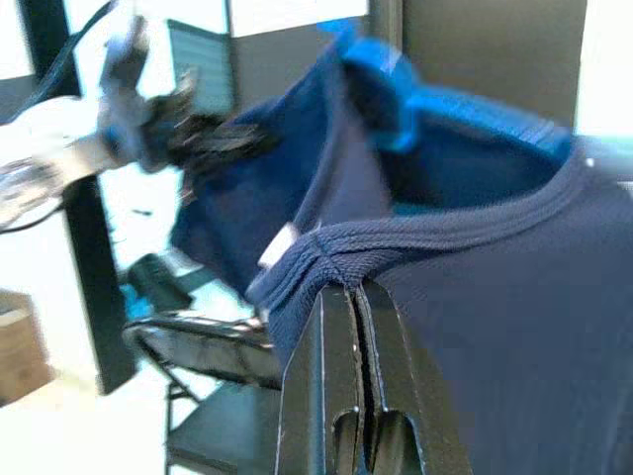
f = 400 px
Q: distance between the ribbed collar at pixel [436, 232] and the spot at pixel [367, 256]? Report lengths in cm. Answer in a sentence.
The 3D distance between the ribbed collar at pixel [436, 232] and the spot at pixel [367, 256] comes to 2.4 cm.
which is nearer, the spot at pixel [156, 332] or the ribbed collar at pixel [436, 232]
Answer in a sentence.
Between the spot at pixel [156, 332] and the ribbed collar at pixel [436, 232], the one closer to the camera is the ribbed collar at pixel [436, 232].
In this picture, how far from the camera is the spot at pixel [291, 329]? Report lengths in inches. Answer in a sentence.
The camera is separated from the spot at pixel [291, 329] by 4.6 in.
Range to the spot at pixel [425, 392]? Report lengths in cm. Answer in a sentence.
From the lens, the spot at pixel [425, 392] is about 6.7 cm away.
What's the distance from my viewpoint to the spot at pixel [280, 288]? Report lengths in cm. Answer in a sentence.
The spot at pixel [280, 288] appears at a camera distance of 11.9 cm.
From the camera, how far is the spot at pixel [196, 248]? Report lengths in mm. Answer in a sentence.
The camera is separated from the spot at pixel [196, 248] by 351 mm.
